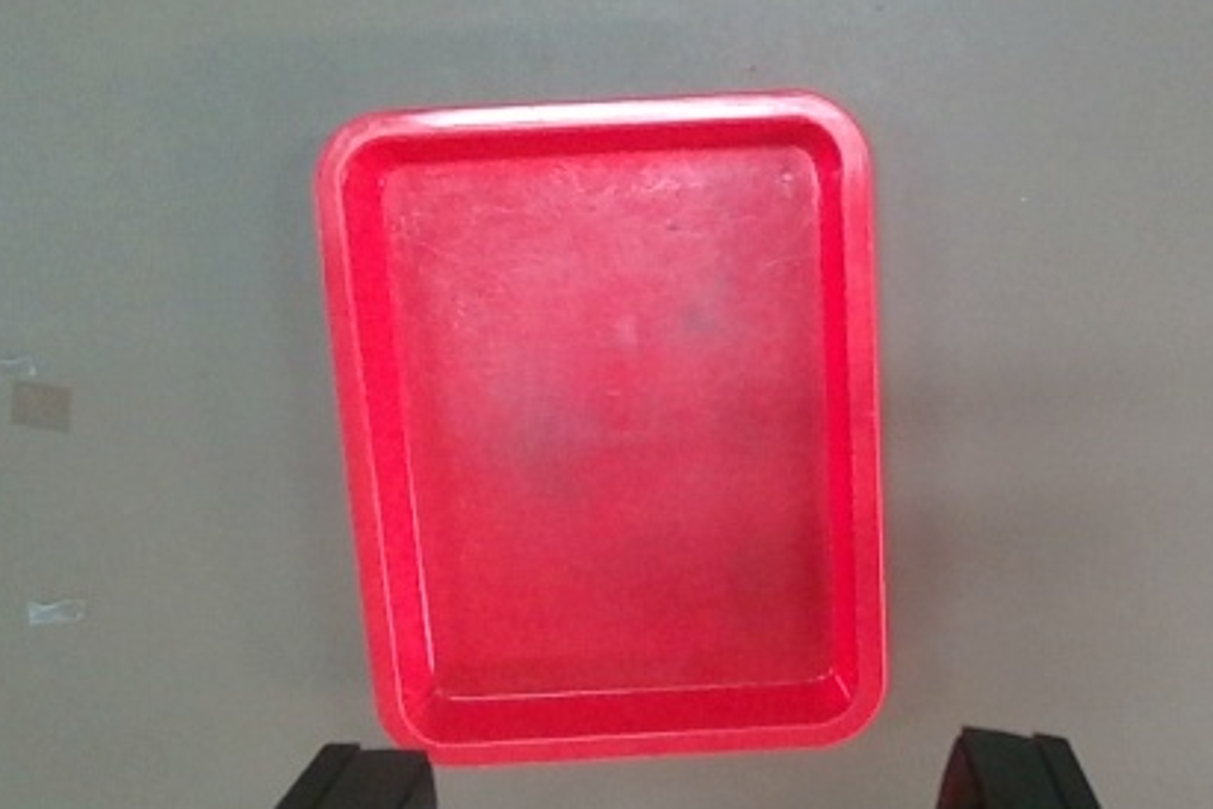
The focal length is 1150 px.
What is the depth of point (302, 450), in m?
0.59
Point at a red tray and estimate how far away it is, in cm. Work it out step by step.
Location: (600, 308)
Endpoints: (589, 106), (622, 754)
Apparent size = √((622 - 589)² + (754 - 106)²) = 649 px
Physical size ≈ 33.1 cm
Depth = focal length · physical size / apparent size = 1150 · 33.1 / 649 = 58.7 cm
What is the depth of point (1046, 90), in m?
0.57
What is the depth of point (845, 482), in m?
0.58
